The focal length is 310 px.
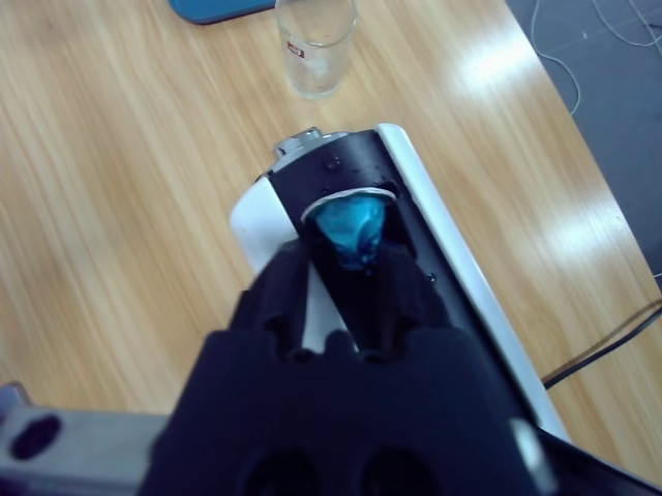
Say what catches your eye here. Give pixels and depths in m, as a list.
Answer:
- blue capsule [351, 230]: 0.107 m

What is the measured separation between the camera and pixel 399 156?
0.13 meters

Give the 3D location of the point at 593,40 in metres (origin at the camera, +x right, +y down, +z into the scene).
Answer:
(1.098, -0.960, 1.277)

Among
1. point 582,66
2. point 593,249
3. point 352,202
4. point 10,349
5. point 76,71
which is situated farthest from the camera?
point 582,66

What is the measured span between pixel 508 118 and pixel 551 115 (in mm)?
60

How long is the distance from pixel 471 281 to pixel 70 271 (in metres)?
0.37

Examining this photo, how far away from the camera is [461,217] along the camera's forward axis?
356 mm

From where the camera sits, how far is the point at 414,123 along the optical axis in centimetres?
35.8

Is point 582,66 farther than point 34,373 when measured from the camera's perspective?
Yes

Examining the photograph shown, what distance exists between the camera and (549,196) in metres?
0.37

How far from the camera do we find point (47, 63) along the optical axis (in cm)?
31.6

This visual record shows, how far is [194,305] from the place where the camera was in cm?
31.7

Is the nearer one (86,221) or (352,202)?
(352,202)

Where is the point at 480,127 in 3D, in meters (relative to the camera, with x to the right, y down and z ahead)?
(0.169, -0.161, 0.367)

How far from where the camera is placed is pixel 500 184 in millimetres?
365

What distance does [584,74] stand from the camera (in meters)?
1.26

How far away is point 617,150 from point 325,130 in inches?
59.41

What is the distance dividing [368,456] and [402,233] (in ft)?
0.30
